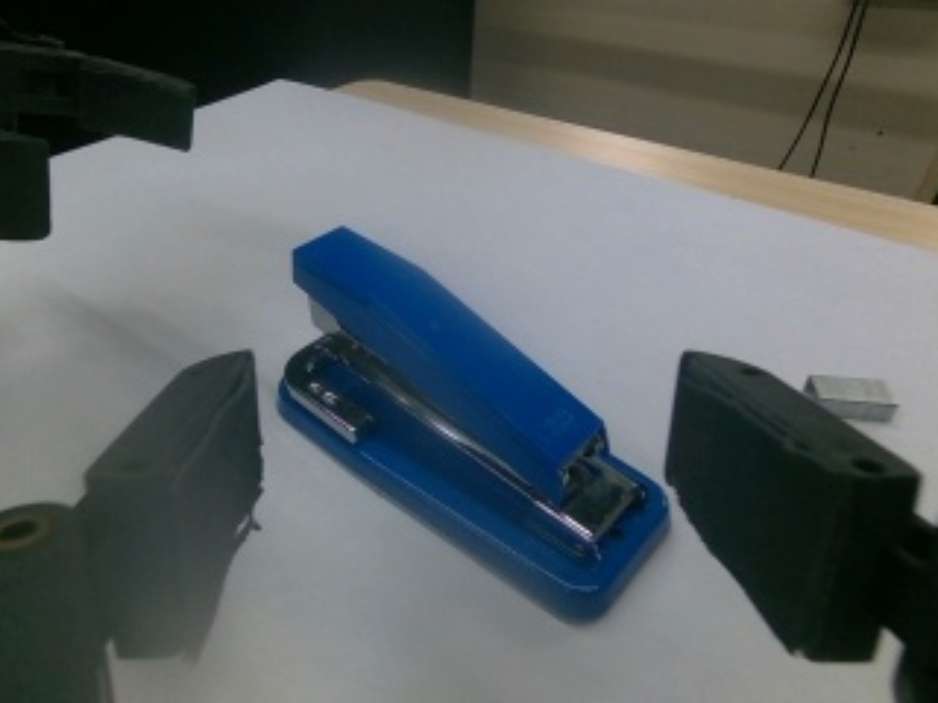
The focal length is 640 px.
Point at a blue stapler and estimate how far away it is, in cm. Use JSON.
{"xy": [414, 391], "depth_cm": 19.8}
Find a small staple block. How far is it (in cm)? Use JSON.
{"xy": [857, 399], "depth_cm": 20.8}
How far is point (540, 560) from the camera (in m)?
0.166
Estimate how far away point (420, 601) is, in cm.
17.1
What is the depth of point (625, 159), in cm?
43.7
